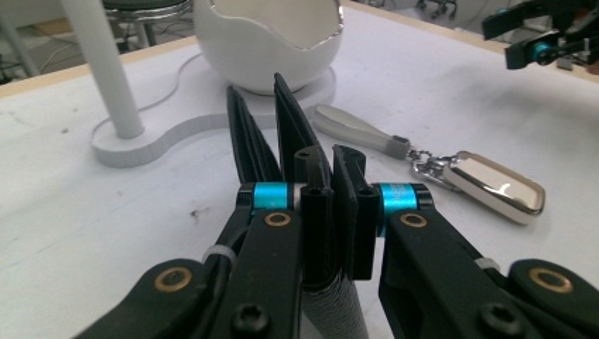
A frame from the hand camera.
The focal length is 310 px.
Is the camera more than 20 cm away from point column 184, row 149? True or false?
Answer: true
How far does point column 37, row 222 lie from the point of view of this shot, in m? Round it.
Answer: approx. 0.19 m
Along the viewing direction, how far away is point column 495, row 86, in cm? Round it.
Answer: approx. 38 cm
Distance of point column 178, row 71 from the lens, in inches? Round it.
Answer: approx. 13 in
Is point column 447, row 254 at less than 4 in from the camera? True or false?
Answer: true
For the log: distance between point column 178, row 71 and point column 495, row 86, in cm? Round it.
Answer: approx. 38 cm
